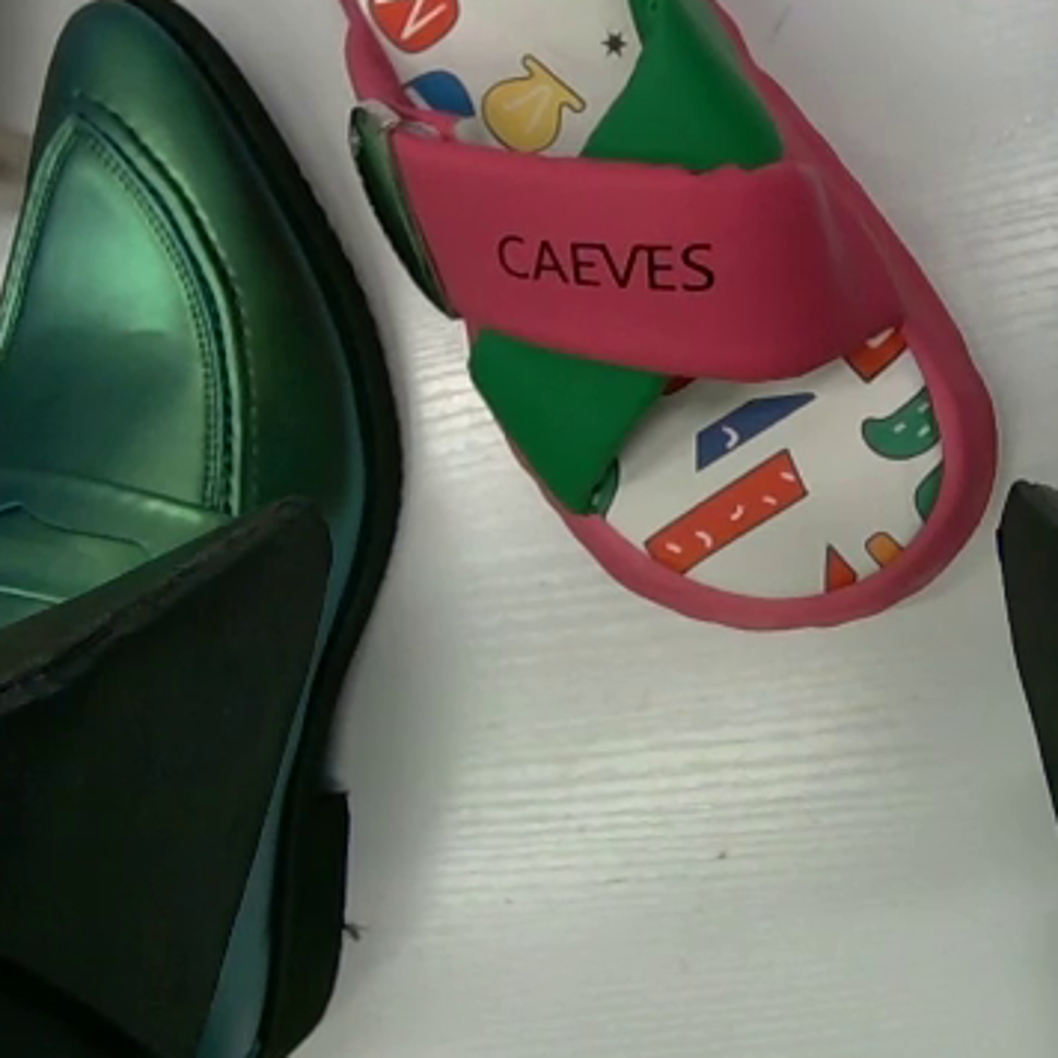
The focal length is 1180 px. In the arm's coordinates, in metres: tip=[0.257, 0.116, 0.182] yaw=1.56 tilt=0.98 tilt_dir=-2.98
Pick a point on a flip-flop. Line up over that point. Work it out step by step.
Flip-flop: pixel (717, 358)
Spot straight below the gripper: (818, 492)
Gap right in the picture ≈ -0.011 m
Gap up in the picture ≈ 0.027 m
Picture right, in the arm's axes = (cos(yaw), sin(yaw)) = (cos(1.56), sin(1.56)) = (0.011, 1.000)
Picture up, in the arm's axes = (-sin(yaw), cos(yaw)) = (-1.000, 0.011)
Move = gap right × picture right + gap up × picture up = -0.011 × (0.011, 1.000) + 0.027 × (-1.000, 0.011) = (-0.027, -0.011) m
New position = tip + move = (0.257, 0.116) + (-0.027, -0.011) = (0.230, 0.105) m
Length of the move = √((-0.027)² + (-0.011)²) = 0.029 m
Lined up to begin with (within 0.02 m)? 0.029 ≥ 0.02, so no
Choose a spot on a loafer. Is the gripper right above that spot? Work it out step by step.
Loafer: pixel (182, 372)
Spot straight below the gripper: (818, 492)
Gap right in the picture ≈ -0.155 m
Gap up in the picture ≈ 0.030 m
Picture right, in the arm's axes = (cos(yaw), sin(yaw)) = (cos(1.56), sin(1.56)) = (0.011, 1.000)
Picture up, in the arm's axes = (-sin(yaw), cos(yaw)) = (-1.000, 0.011)
Move = gap right × picture right + gap up × picture up = -0.155 × (0.011, 1.000) + 0.030 × (-1.000, 0.011) = (-0.032, -0.155) m
New position = tip + move = (0.257, 0.116) + (-0.032, -0.155) = (0.225, -0.039) m
Length of the move = √((-0.032)² + (-0.155)²) = 0.158 m
Lined up (within 0.02 m)? 0.158 ≥ 0.02, so no
